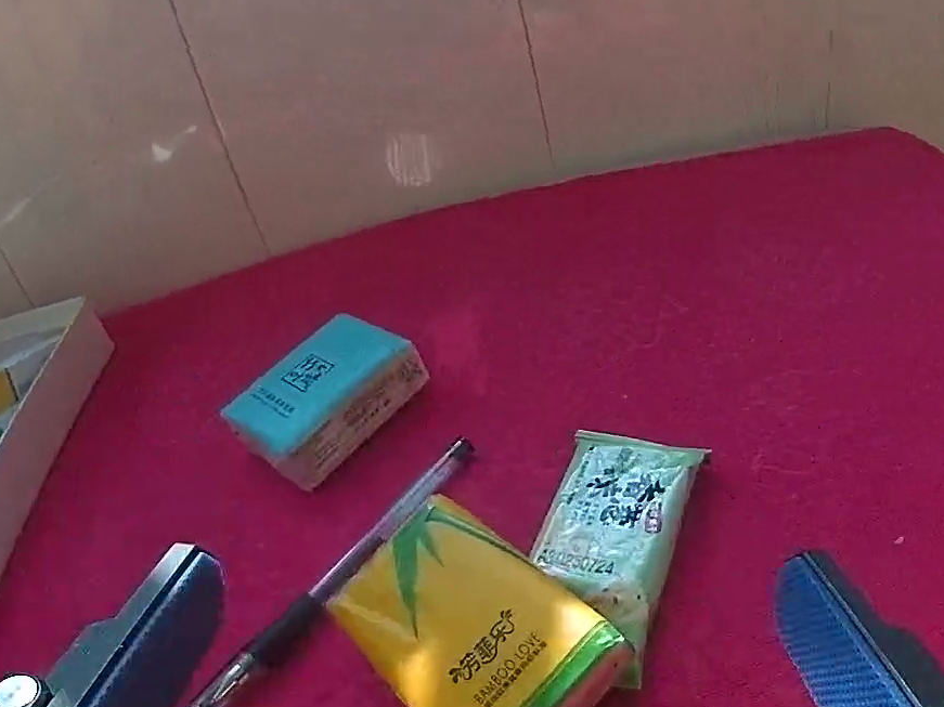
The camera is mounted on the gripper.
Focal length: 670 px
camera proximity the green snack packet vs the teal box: The green snack packet.
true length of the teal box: 7.3 cm.
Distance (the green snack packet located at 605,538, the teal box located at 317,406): 12.1 cm.
